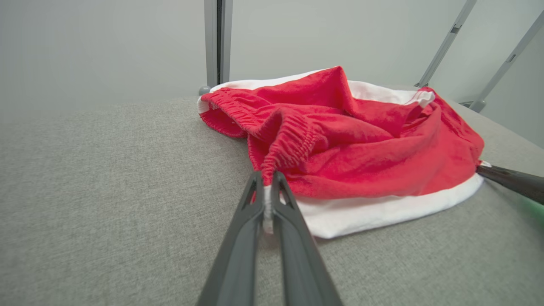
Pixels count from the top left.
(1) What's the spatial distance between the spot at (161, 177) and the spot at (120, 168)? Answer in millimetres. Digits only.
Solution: 34
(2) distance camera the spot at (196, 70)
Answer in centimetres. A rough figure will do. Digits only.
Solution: 54
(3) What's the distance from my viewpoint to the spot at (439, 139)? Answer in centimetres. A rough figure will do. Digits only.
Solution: 22
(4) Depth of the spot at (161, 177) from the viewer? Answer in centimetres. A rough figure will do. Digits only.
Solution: 16
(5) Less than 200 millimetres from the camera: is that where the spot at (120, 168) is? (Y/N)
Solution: Y
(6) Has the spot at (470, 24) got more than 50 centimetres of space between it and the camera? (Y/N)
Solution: Y
